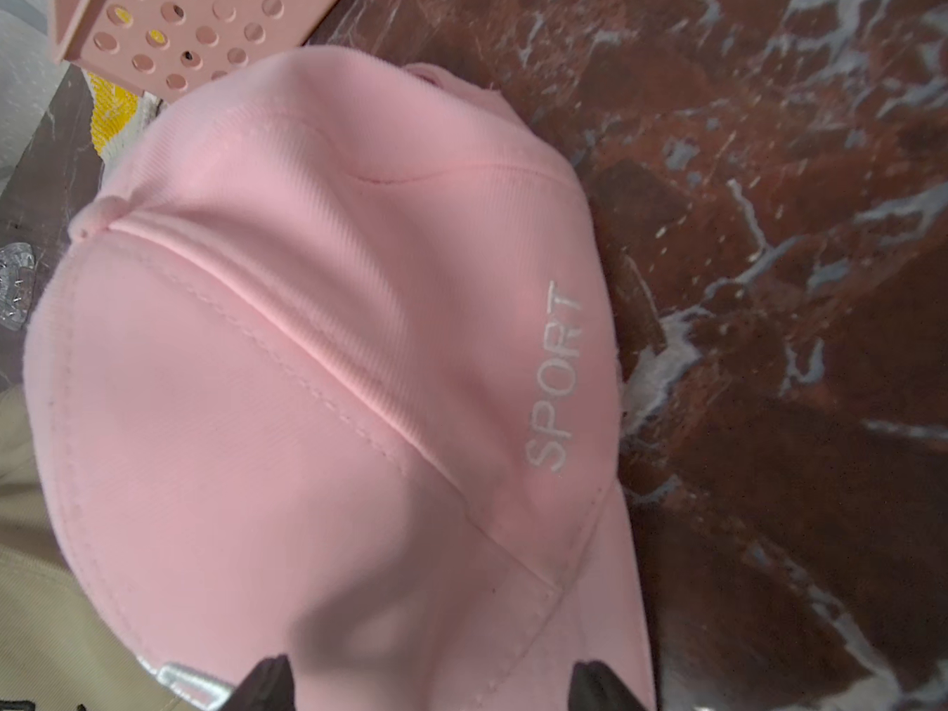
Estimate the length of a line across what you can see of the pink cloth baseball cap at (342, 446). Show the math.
Physical span ≈ 13.6 cm
Opposite edges: (42, 480), (618, 416)
Span in the image = sqrt((618 - 42)^2 + (480 - 416)^2) = 580 px
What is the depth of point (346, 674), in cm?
10.3
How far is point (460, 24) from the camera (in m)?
0.180
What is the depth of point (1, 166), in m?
0.642
